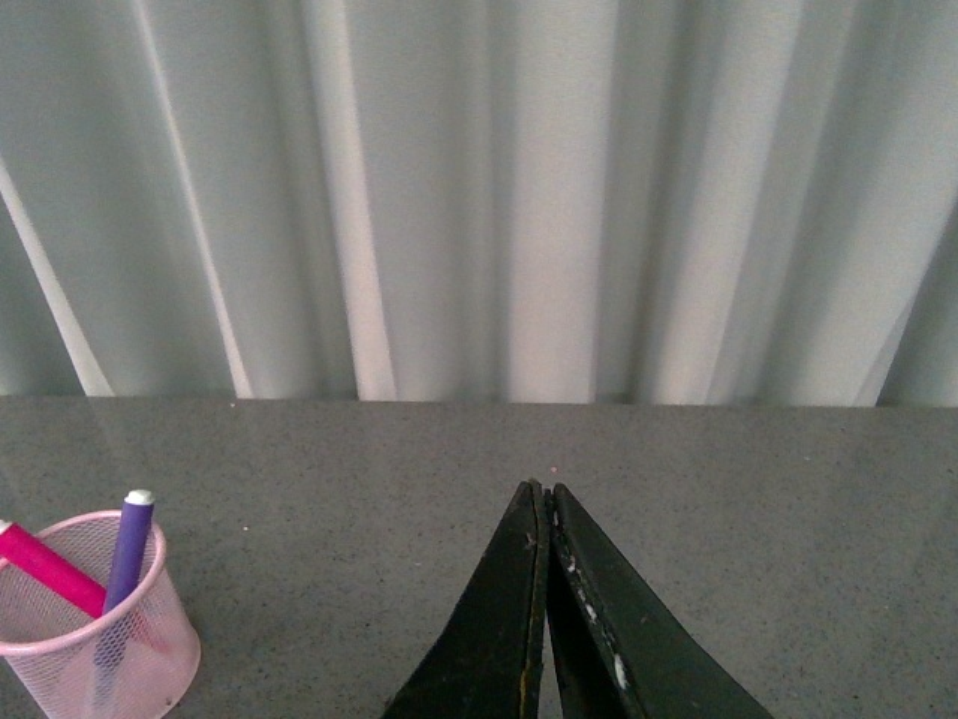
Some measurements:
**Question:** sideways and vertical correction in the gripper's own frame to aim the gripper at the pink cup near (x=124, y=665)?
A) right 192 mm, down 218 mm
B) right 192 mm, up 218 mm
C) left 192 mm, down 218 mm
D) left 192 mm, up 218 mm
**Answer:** C

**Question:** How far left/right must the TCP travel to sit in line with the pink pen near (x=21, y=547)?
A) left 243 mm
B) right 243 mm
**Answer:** A

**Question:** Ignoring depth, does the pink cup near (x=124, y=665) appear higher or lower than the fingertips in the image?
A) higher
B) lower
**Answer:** B

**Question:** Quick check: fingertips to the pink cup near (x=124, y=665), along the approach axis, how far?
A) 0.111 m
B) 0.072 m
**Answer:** A

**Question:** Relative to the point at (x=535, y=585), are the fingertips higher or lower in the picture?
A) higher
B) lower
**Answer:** A

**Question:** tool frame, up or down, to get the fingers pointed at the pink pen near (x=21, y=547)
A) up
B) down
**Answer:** B

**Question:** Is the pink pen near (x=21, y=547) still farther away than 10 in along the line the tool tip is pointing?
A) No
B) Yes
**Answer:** A

